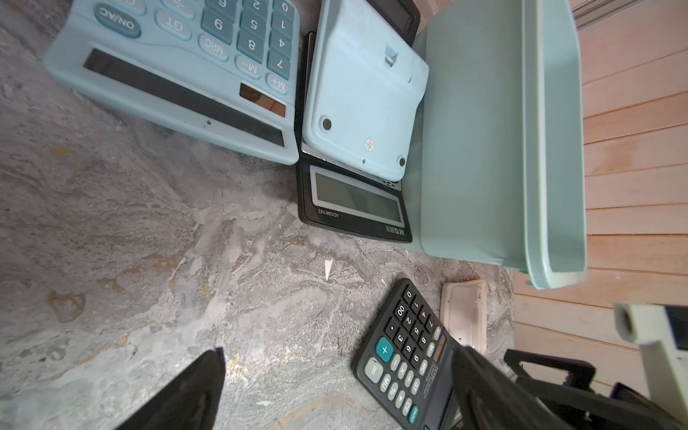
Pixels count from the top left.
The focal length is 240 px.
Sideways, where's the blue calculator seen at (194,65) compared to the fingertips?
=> 8.4 cm left
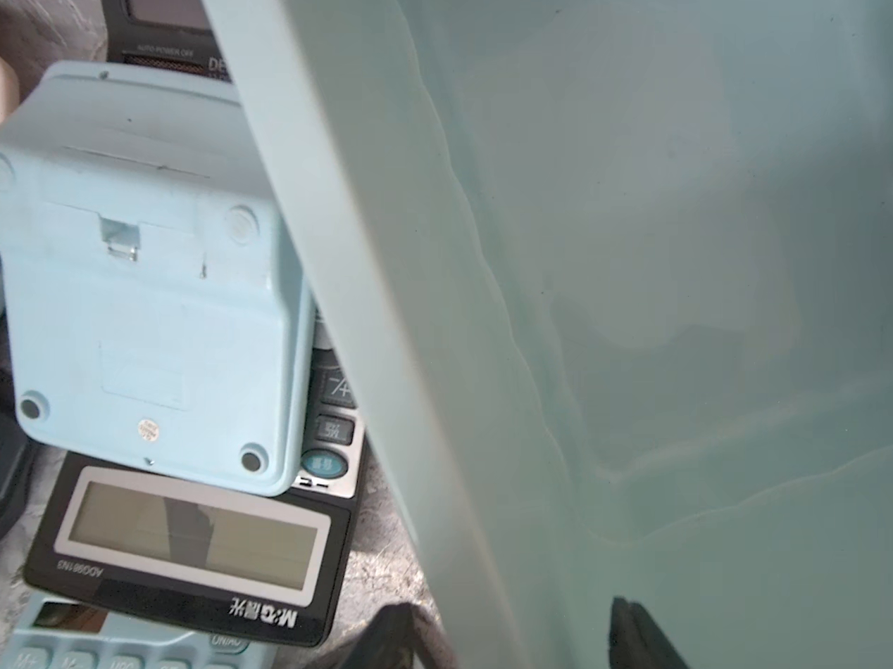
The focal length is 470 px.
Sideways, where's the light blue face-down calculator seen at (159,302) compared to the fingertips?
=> 13.1 cm left
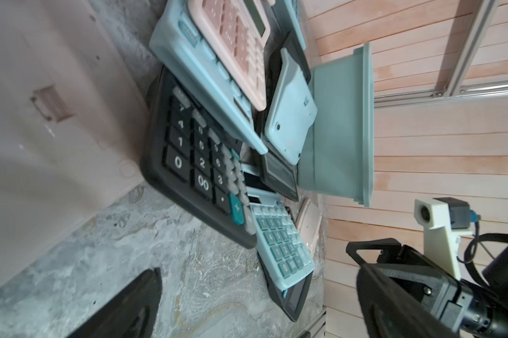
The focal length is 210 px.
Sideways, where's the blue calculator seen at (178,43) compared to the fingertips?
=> 5.2 cm left
